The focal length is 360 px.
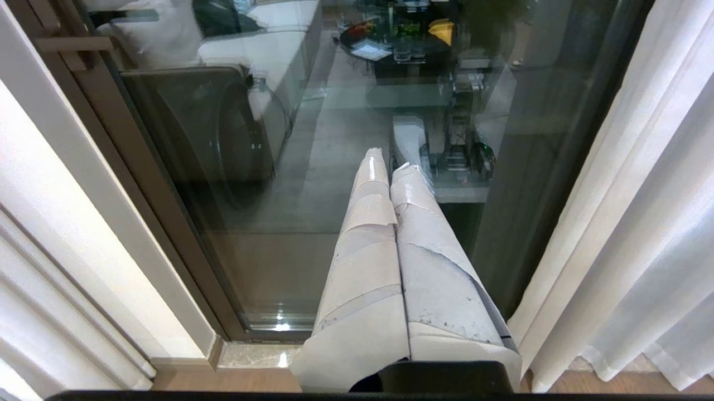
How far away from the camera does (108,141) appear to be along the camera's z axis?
2.359ft

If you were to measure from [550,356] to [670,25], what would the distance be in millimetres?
874

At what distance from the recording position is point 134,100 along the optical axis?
0.70 metres

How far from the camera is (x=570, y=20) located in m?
0.56

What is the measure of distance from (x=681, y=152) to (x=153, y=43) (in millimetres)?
911

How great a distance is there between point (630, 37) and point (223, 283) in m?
1.11

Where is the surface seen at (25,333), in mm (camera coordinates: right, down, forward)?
(-779, 293, 851)

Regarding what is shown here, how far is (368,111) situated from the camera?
705 mm

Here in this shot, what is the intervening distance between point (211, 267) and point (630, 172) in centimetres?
100.7

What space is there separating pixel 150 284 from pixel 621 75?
3.600 ft

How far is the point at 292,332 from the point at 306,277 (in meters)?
0.32

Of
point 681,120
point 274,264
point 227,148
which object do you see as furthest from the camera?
point 274,264

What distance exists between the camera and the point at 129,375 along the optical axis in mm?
1154

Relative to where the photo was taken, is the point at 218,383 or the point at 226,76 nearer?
the point at 226,76

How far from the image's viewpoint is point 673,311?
2.814 feet

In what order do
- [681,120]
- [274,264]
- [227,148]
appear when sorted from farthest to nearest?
1. [274,264]
2. [227,148]
3. [681,120]

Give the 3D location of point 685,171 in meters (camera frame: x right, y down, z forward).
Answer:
(0.545, -0.064, 0.597)

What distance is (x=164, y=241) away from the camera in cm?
92.3

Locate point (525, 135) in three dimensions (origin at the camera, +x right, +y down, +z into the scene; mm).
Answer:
(329, -146, 710)

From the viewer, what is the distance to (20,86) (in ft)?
1.91

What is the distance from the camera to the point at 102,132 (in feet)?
2.31

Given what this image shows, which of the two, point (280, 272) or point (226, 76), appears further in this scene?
point (280, 272)

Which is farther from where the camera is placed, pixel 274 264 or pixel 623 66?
pixel 274 264
